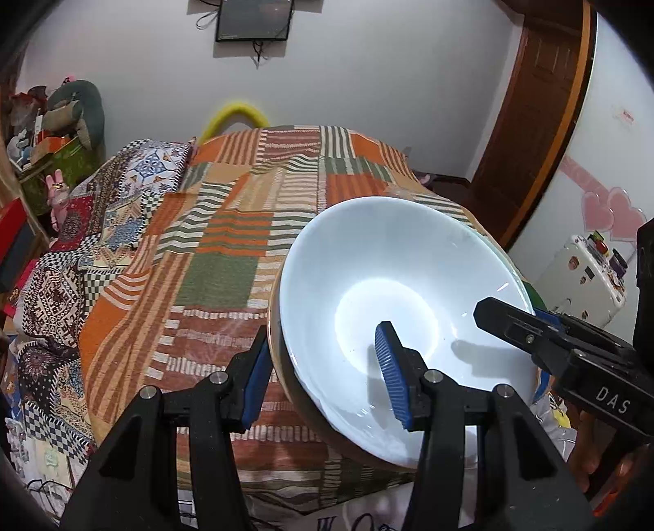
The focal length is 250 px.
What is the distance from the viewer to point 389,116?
1.542 m

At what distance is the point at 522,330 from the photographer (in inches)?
3.69

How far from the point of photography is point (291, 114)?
1365mm

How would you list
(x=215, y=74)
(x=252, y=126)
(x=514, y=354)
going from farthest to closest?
(x=252, y=126) > (x=215, y=74) > (x=514, y=354)

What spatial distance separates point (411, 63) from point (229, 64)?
118.0cm

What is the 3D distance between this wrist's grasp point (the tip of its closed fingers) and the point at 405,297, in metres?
0.058

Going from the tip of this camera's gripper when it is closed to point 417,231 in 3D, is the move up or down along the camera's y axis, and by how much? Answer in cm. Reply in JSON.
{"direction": "up", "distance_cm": 5.6}

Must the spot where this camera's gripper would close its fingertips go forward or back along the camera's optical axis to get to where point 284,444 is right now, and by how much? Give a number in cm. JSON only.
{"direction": "forward", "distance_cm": 5.1}

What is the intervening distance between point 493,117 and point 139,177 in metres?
2.585

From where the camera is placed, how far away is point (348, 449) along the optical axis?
0.072 metres

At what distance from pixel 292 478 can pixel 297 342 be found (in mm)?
180

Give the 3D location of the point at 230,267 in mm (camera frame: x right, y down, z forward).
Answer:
(-141, 5, 345)

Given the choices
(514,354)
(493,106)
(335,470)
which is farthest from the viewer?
(493,106)

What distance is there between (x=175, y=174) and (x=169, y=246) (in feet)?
1.264

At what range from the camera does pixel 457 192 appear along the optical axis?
2.083m

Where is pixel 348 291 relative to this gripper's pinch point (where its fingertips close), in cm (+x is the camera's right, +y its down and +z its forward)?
(1.2, -1.9, 1.4)

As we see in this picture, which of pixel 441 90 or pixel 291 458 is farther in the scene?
pixel 441 90

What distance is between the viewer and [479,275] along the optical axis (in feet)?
0.479

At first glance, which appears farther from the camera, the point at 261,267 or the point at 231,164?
the point at 231,164

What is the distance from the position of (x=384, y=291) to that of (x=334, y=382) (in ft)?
0.229

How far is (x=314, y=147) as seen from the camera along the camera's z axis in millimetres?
700

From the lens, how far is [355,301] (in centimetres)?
14.3

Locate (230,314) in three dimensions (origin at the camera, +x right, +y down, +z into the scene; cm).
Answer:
(-11.9, 6.2, 28.8)

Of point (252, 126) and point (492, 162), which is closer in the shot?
point (252, 126)

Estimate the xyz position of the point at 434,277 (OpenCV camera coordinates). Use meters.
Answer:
(0.072, 0.009, 0.160)

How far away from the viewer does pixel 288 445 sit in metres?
0.181

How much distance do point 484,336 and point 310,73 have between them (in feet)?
5.252
